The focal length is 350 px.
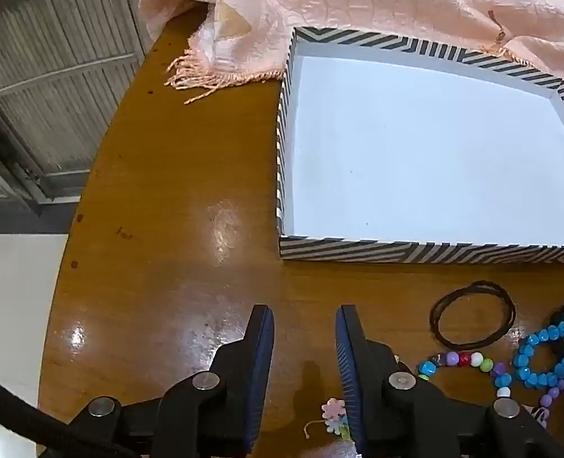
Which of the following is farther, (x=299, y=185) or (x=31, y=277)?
(x=31, y=277)

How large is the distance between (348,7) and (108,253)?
0.354 metres

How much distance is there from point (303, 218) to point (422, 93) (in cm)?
18.4

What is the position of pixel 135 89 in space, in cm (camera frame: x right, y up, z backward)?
(-15.7, 14.6, -32.2)

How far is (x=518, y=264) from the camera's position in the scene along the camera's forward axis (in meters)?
0.220

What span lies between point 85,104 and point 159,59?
69.0 centimetres

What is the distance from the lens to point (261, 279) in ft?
0.734

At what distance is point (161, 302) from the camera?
21.7 centimetres

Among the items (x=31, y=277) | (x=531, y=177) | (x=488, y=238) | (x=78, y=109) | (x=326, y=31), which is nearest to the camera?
(x=488, y=238)

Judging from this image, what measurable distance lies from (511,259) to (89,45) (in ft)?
3.072

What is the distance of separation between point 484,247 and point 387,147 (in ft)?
0.390

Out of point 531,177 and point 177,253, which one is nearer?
point 177,253

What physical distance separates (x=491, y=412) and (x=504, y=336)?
17.5cm

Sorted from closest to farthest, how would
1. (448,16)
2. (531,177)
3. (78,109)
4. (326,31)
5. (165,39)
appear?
1. (531,177)
2. (326,31)
3. (448,16)
4. (165,39)
5. (78,109)

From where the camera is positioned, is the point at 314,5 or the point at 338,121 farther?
the point at 314,5

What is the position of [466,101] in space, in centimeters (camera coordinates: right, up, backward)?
(18.5, 12.9, -29.7)

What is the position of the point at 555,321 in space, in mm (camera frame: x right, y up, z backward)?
(201, -70, -190)

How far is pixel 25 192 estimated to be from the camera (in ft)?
3.798

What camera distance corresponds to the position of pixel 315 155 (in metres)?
0.264

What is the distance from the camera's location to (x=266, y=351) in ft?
0.339

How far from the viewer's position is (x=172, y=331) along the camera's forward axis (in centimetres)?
20.8

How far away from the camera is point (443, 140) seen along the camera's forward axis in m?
0.272

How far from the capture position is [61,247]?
1140 mm
